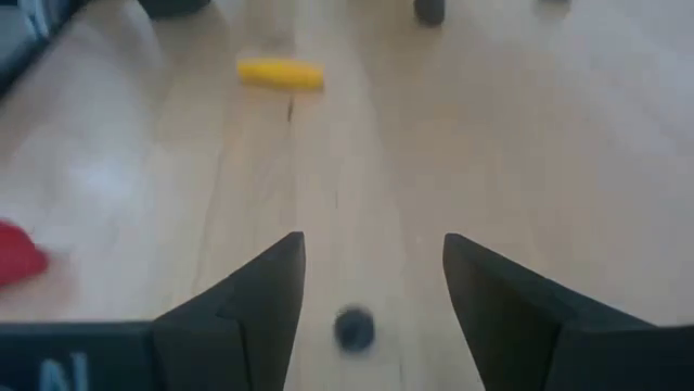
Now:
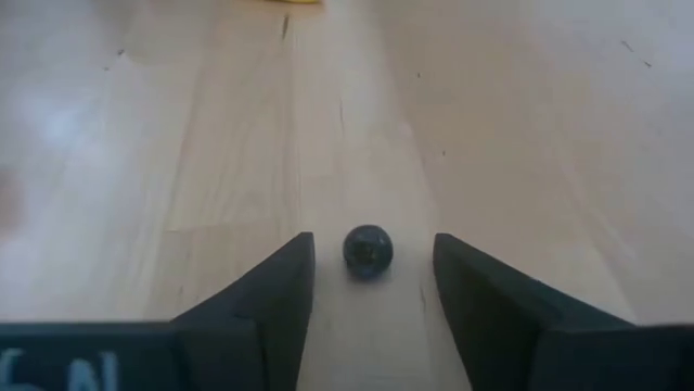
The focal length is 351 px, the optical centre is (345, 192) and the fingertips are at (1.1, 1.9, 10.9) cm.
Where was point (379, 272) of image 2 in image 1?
[363, 348]
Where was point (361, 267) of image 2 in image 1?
[348, 343]
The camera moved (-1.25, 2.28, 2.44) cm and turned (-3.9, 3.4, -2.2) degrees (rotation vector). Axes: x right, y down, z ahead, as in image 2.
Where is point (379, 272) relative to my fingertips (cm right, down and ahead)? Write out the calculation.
Same point in image 1: (363, 348)
Lens distortion: small
With the camera's turn undone = (363, 348) rotated by (3.9, -3.4, 2.2) degrees = (337, 320)
Parallax in y = 320 - 272 = 48 px
Pixels from centre = 320 - 192 = 128 px
Depth = (focal length * move down - pixels from centre * move ahead) / parallax = (351 * 2.28 - 128 * 2.44) / 48 = (800.28 - 312.32) / 48 = 487.96 / 48 = 10.2 cm
Right of the camera = (x - centre x) * depth / focal length = (379 - 345) * 10.2 / 351 = 1.0 cm
Down from the camera = (y - centre y) * depth / focal length = (272 - 192) * 10.2 / 351 = 2.3 cm
From the fingertips = (right, down, depth) - fingertips = (1.0, 2.3, 10.2) - (1.1, 1.9, 10.9) = (-0.1, 0.4, -0.7) cm
Between the fingers? yes
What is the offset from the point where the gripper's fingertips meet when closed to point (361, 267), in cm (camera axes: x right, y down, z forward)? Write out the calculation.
Same point in image 1: (348, 343)
Lens distortion: small
With the camera's turn undone = (348, 343) rotated by (3.9, -3.4, 2.2) degrees = (322, 315)
Parallax in y = 315 - 267 = 48 px
Pixels from centre = 315 - 192 = 123 px
Depth = (focal length * move down - pixels from centre * move ahead) / parallax = (351 * 2.28 - 123 * 2.44) / 48 = (800.28 - 300.12) / 48 = 500.16 / 48 = 10.4 cm
Right of the camera = (x - centre x) * depth / focal length = (361 - 345) * 10.4 / 351 = 0.5 cm
Down from the camera = (y - centre y) * depth / focal length = (267 - 192) * 10.4 / 351 = 2.2 cm
From the fingertips = (right, down, depth) - fingertips = (0.5, 2.2, 10.4) - (1.1, 1.9, 10.9) = (-0.6, 0.3, -0.5) cm
Between the fingers? yes
